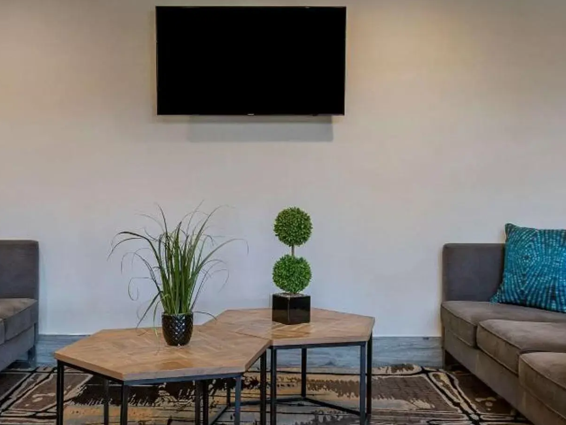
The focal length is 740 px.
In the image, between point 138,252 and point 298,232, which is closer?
point 298,232

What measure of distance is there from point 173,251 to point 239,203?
1898 millimetres

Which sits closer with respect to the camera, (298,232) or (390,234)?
(298,232)

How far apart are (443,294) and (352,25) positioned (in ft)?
6.37

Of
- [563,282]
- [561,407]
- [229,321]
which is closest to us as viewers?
[561,407]

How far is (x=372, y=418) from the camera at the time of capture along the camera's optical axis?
3795 millimetres

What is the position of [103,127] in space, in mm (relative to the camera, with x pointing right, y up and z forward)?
(-1234, 582, 5066)

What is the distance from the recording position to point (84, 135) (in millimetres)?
5056

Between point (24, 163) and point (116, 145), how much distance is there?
0.64 meters

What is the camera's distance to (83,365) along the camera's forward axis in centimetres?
272

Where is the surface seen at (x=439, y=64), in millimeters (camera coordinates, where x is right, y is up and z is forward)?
(1067, 1007, 5228)

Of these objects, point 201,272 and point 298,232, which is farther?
point 201,272

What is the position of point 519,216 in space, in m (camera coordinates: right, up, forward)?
(1.63, -0.04, 5.24)

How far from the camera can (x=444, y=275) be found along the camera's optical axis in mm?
5097

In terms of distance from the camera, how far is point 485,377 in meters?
4.12

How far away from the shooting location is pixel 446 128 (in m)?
5.22

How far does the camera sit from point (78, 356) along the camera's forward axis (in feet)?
9.16

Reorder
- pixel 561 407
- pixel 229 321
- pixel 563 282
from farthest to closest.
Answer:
pixel 563 282 → pixel 229 321 → pixel 561 407

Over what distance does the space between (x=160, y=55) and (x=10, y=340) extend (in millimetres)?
2074

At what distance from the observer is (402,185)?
5.19 meters

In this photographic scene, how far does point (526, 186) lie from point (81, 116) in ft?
10.2

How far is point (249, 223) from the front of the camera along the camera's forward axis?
5122mm

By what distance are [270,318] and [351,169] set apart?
5.60ft
